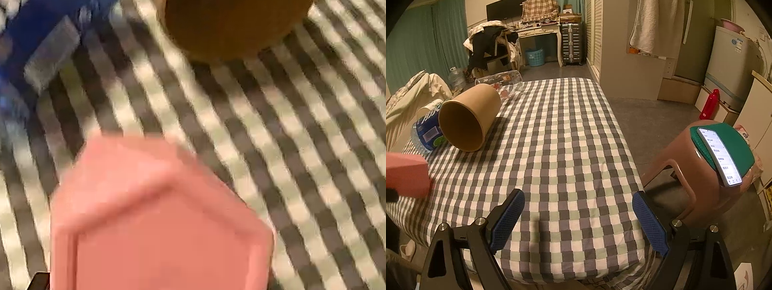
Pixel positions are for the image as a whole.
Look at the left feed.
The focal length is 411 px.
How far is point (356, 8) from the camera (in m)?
0.220
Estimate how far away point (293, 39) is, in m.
0.215
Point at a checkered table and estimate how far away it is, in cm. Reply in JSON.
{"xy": [360, 155], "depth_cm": 18.9}
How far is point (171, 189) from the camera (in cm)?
8.4
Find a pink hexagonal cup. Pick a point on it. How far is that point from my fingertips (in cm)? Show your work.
Where the fingertips would meet: at (144, 286), depth ≈ 13.1 cm
Pink hexagonal cup: at (161, 262), depth ≈ 8.2 cm
Ahead = object depth - fingertip depth = 8.2 - 13.1 = -4.9 cm
Right of the fingertips ≈ 0.3 cm
Down from the fingertips ≈ -1.8 cm
Straight-line distance = √(ahead² + right² + down²) = √((-4.9)² + 0.3² + (-1.8)²) = 5.2 cm
